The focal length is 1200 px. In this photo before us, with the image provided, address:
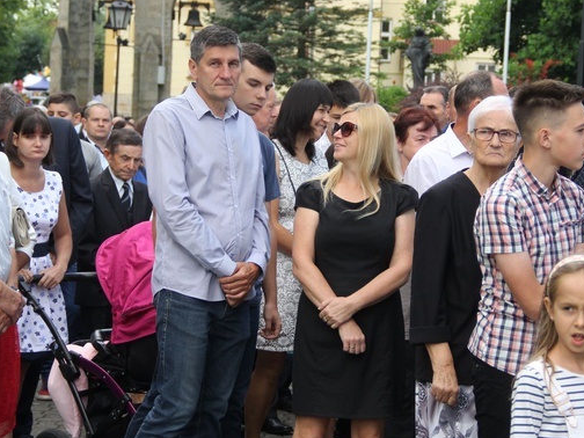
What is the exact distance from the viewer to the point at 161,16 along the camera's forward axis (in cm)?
5562

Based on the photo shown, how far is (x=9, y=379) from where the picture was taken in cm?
595

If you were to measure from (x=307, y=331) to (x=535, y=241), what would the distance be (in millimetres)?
1480

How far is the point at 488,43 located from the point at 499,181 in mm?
45246

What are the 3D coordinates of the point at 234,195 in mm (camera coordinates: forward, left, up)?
(5976, 285, 118)

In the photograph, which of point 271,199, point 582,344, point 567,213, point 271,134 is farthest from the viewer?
point 271,134

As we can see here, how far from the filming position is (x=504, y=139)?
553 cm

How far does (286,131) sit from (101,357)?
6.06 ft

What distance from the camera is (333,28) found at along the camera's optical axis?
4211 centimetres

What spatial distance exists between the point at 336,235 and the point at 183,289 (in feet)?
2.68

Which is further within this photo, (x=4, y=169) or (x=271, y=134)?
(x=271, y=134)

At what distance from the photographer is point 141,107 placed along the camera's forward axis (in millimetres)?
53963

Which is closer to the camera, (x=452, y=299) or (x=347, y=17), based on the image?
(x=452, y=299)

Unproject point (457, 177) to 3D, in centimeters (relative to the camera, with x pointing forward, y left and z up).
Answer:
(563, -78, 19)

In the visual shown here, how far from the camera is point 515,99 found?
520cm

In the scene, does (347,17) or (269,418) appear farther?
(347,17)

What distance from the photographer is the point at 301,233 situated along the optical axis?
6.08 metres

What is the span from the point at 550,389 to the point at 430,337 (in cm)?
123

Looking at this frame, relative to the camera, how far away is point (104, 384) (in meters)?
6.85

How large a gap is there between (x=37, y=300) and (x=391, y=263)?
8.98 ft

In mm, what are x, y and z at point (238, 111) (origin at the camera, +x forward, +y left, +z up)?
(6199, 278, 553)

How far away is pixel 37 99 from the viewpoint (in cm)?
6260

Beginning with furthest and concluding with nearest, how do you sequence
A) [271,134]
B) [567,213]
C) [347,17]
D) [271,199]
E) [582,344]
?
[347,17] → [271,134] → [271,199] → [567,213] → [582,344]
